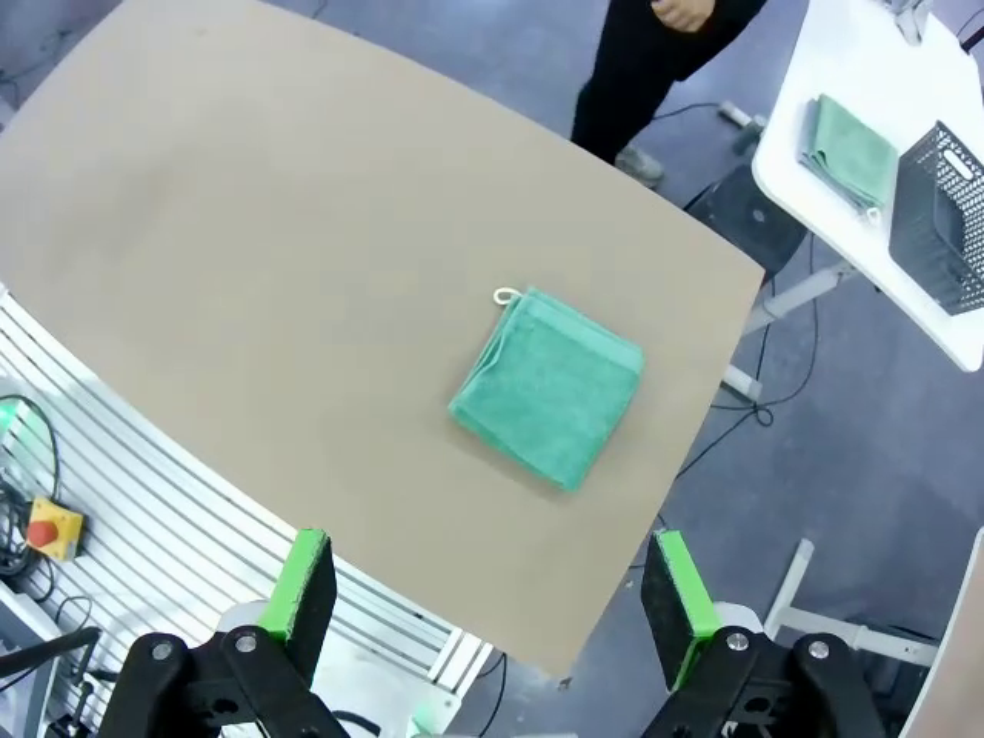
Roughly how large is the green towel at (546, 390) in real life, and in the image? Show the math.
Real size ≈ 18.0 cm
Edge pixels: (509, 455), (588, 320)
Size in the image = sqrt((588 - 509)^2 + (455 - 320)^2) = 156 px
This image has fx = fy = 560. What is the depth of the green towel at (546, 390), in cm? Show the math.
Distance from the camera = focal length * real size / size in the image = 560 * 18.0 / 156 = 64.6 cm
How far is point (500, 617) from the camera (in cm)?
58.3
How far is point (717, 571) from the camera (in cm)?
152.4
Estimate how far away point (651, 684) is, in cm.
146.0
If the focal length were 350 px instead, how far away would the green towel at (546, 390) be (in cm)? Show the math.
Distance from the camera = focal length * real size / size in the image = 350 * 18.0 / 156 = 40.4 cm
